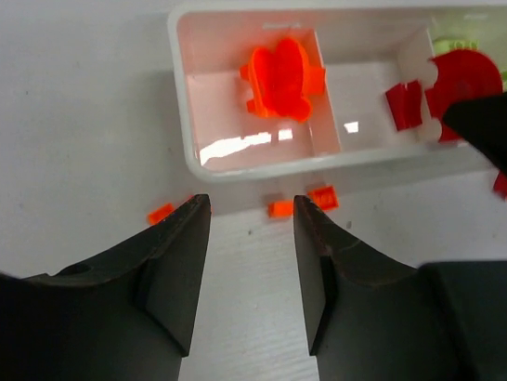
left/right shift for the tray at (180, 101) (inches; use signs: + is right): -1.5
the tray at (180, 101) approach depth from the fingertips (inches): 2.1
